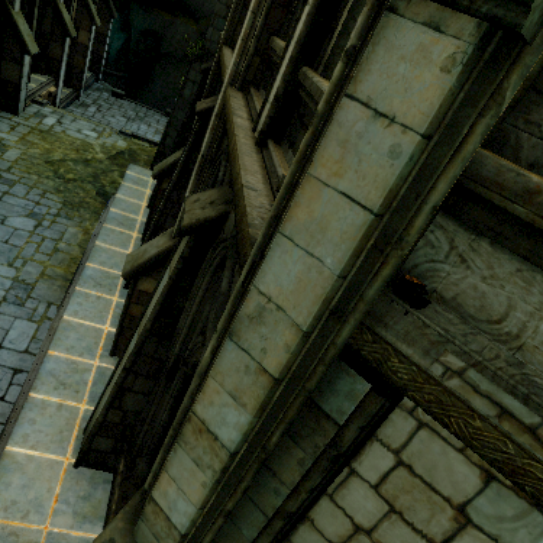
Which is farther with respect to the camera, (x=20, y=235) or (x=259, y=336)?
(x=20, y=235)

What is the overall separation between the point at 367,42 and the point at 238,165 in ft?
6.93

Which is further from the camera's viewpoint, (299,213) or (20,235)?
(20,235)

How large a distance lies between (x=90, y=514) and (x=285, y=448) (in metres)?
5.02

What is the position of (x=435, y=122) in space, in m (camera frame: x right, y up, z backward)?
(0.61, 0.56, -1.87)

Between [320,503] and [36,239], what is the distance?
1126 centimetres

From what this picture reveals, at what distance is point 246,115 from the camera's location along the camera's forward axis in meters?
5.66

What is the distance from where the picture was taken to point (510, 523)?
2.24 meters

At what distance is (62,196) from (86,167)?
8.14ft

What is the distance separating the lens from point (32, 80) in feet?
69.7

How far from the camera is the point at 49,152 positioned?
16386 millimetres

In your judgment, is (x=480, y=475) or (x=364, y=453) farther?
(x=364, y=453)

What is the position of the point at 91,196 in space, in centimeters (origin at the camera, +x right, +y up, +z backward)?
(-596, 246, -1497)

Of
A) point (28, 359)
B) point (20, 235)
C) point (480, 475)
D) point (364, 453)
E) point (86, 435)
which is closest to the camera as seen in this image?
point (480, 475)

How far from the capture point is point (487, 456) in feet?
7.35

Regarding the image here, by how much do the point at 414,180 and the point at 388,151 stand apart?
0.56 feet

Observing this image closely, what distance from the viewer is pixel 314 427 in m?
2.73

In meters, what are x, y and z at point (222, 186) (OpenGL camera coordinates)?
(-0.60, 0.98, -5.47)

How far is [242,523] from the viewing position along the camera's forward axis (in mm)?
3226

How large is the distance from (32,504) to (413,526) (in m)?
5.80

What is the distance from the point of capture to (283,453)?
9.52 ft

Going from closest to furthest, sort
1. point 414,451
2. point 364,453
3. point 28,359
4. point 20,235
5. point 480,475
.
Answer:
point 480,475 → point 414,451 → point 364,453 → point 28,359 → point 20,235

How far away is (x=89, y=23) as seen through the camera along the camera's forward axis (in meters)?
27.0
